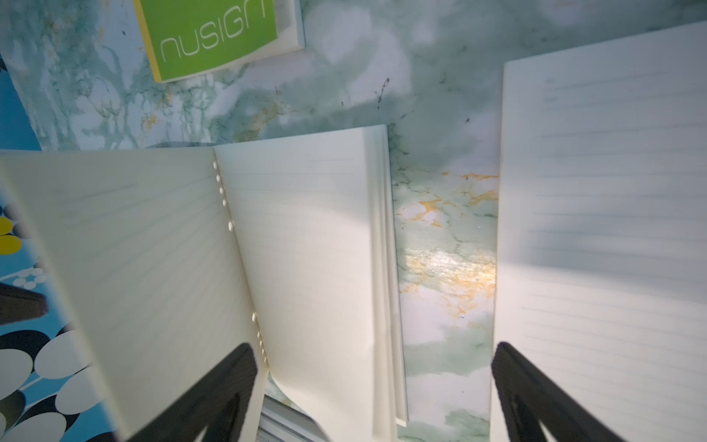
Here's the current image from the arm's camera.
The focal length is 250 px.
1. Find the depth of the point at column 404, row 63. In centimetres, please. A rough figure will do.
The depth is 13 centimetres.
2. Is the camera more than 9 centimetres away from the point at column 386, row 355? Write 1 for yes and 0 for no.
1
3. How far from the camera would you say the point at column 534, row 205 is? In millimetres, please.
Roughly 117 millimetres from the viewpoint.
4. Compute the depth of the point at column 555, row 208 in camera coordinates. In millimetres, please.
About 114 millimetres.
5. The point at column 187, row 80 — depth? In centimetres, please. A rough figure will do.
I'd estimate 19 centimetres.
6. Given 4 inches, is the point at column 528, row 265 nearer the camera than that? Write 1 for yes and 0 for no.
0
